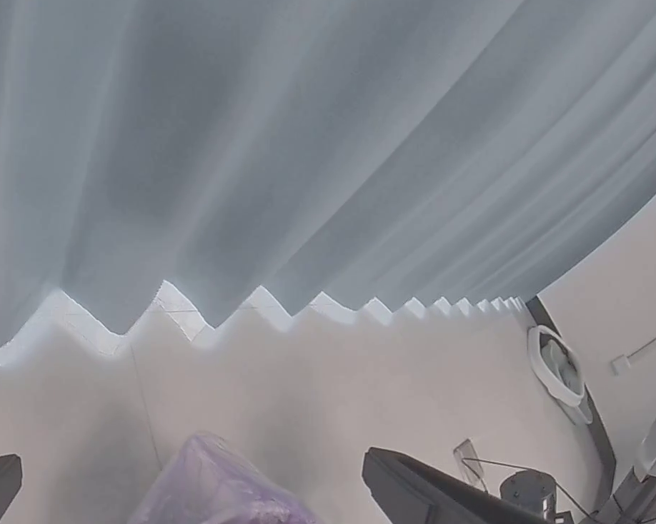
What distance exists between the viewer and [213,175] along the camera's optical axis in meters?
0.33

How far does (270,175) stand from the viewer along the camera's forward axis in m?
0.49

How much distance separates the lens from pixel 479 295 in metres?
1.53

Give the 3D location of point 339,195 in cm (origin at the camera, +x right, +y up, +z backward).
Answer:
(1.6, 8.2, -47.5)

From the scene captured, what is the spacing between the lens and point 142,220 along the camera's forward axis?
371mm

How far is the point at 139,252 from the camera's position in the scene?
1.304ft

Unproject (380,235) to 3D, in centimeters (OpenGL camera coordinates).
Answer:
(9.3, 4.6, -67.5)

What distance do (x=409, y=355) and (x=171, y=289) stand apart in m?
0.72

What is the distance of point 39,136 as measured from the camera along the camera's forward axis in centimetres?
22.9

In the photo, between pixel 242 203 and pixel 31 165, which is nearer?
pixel 31 165

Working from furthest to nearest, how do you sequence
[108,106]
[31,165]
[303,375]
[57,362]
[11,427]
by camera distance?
[303,375] > [57,362] > [11,427] > [108,106] > [31,165]

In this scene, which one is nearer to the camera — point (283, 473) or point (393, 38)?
point (393, 38)

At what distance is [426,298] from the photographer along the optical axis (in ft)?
4.13

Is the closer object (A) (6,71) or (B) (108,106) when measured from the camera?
(A) (6,71)

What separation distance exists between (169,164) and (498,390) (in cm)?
141.0

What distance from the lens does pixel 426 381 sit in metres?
1.07

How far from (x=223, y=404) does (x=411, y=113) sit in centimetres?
53.1

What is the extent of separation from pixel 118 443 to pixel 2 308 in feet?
0.87

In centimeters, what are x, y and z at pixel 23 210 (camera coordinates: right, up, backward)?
(-27.9, 5.4, -26.4)

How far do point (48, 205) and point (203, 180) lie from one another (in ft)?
0.57

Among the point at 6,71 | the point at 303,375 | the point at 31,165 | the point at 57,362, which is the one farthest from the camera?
the point at 303,375

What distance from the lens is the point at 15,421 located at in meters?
0.35

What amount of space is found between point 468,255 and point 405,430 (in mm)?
455
